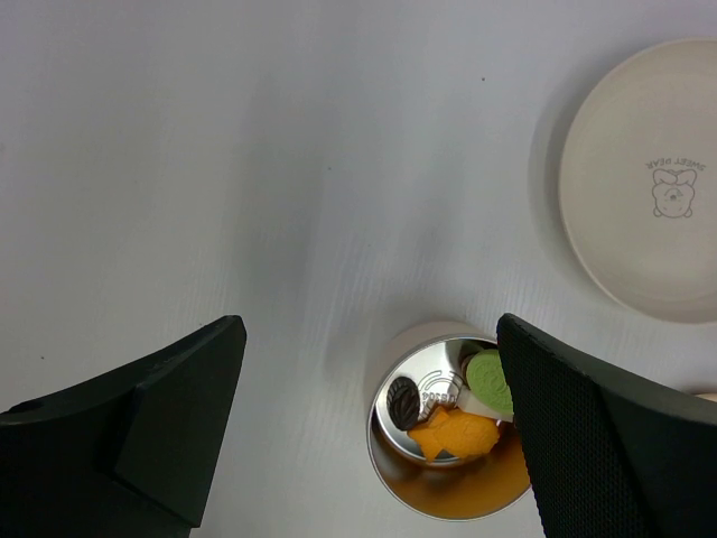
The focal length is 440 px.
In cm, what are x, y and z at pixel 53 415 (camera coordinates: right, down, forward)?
(-4.9, 2.3, 6.8)

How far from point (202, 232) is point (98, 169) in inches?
3.29

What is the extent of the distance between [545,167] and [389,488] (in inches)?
9.54

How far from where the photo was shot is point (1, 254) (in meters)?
0.303

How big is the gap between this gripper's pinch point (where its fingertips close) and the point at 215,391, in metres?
0.052

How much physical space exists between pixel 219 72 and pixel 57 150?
12.5 centimetres

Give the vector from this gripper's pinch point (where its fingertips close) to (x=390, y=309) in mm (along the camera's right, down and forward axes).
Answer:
(18, 10, 170)

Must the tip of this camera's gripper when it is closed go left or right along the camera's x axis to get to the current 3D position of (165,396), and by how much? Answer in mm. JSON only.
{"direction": "left", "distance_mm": 45}

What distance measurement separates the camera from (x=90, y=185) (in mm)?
303

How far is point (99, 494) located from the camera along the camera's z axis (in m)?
0.075

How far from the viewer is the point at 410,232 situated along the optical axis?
1.036ft

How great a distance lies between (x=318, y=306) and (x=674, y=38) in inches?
12.75

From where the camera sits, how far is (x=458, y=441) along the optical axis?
305mm

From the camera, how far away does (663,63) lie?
305 mm

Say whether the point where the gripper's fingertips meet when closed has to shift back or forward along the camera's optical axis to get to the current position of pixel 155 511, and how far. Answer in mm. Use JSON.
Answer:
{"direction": "back", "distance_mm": 56}

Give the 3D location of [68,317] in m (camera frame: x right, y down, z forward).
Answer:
(-0.210, 0.034, 0.308)

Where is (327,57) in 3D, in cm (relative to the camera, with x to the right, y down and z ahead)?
(-2.6, -14.8, 30.5)

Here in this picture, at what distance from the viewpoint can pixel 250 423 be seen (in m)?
0.320

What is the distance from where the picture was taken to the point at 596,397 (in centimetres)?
8.1

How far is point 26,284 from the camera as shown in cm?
30.5

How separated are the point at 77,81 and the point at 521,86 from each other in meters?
0.311

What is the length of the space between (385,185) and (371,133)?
38 millimetres
